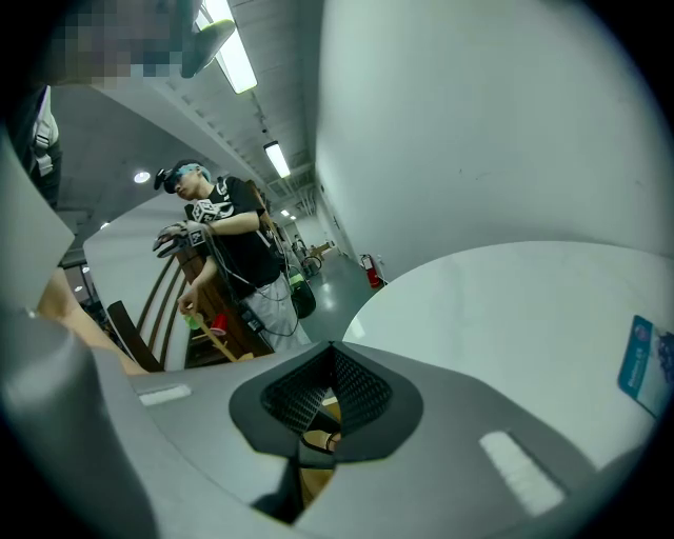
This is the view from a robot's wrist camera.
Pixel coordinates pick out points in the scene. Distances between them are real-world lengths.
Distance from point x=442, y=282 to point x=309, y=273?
about 3.44 m

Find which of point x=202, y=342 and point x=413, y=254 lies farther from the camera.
point x=202, y=342

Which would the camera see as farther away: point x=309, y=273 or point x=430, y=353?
point x=309, y=273

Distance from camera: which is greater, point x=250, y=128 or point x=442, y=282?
point x=250, y=128

